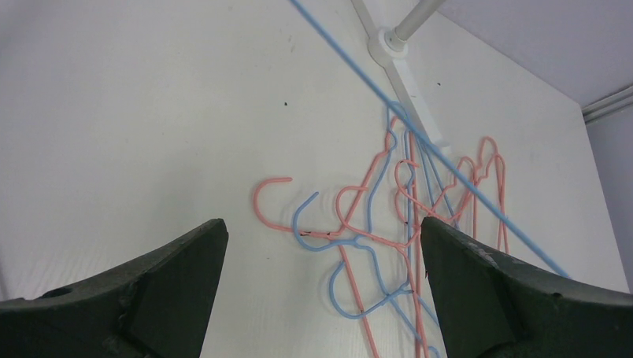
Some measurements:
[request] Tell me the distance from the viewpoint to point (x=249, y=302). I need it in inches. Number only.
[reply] 12.3
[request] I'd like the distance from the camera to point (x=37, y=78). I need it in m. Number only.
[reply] 0.295
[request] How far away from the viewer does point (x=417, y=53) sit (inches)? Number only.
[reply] 22.5
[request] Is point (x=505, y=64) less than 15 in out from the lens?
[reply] No
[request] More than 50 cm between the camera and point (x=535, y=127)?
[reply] Yes
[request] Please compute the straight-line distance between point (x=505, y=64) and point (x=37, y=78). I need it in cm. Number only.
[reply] 78.0
